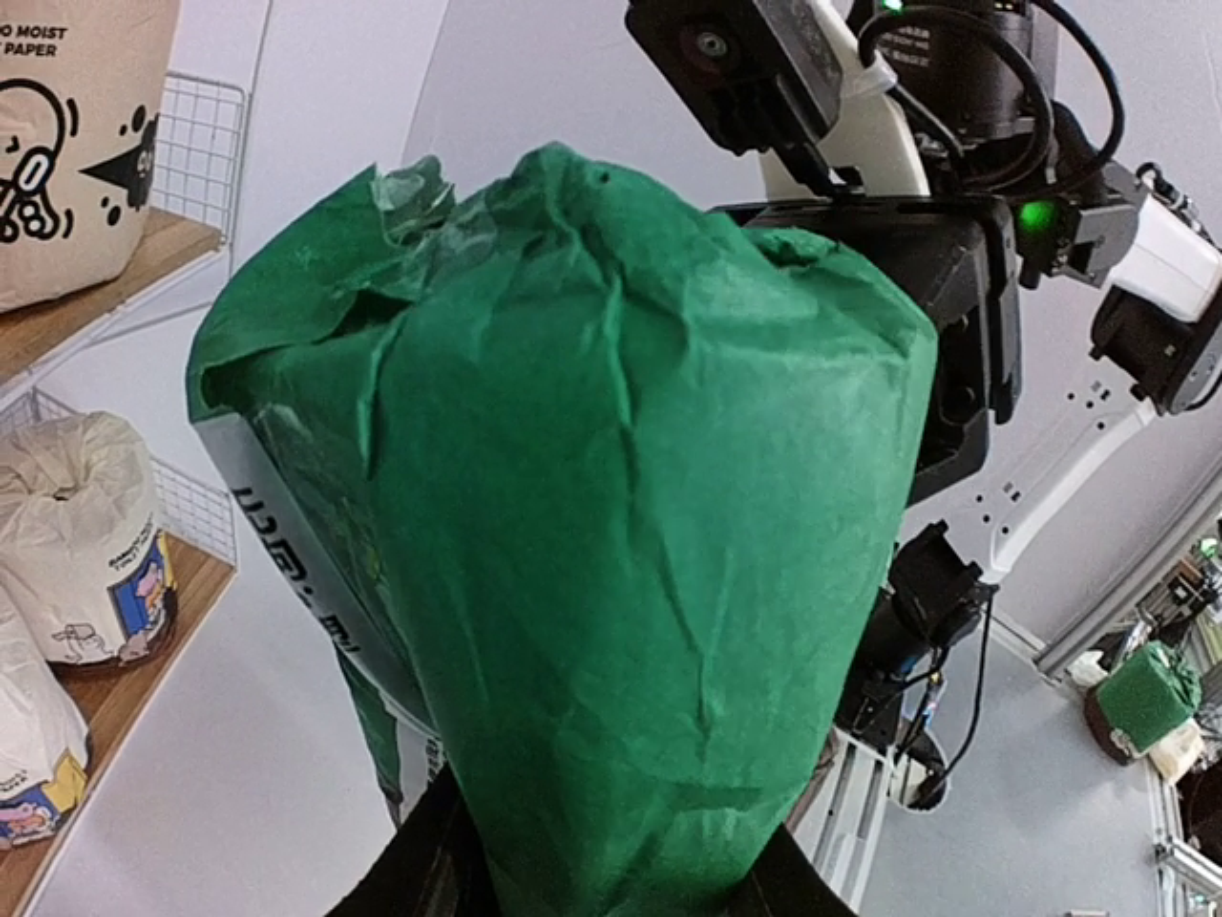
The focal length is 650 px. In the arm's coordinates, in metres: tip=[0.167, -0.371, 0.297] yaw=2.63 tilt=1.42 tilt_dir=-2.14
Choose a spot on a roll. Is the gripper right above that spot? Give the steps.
Roll: pixel (611, 518)
Going straight down, the gripper lands at: (591, 783)
Error right in the image: about -0.022 m, after correcting for the viewing angle (in raw pixels, the point is right of the landing spot)
Error up in the image: about -0.011 m, after correcting for the viewing angle (in raw pixels, the point is above the landing spot)
Image right, in the arm's axes = (cos(yaw), sin(yaw)) = (cos(2.63), sin(2.63)) = (-0.872, 0.490)
Image up, in the arm's axes = (-sin(yaw), cos(yaw)) = (-0.490, -0.872)
Move = error right * image right + error up * image up = -0.022 * (-0.872, 0.490) + (-0.011) * (-0.490, -0.872) = (0.025, -0.001) m
Goal = tip + move = (0.167, -0.371) + (0.025, -0.001) = (0.192, -0.372) m
Length of the move = sqrt(0.025^2 + (-0.001)^2) = 0.025 m
Lined up (within 0.02 m)? 0.025 >= 0.02, so no
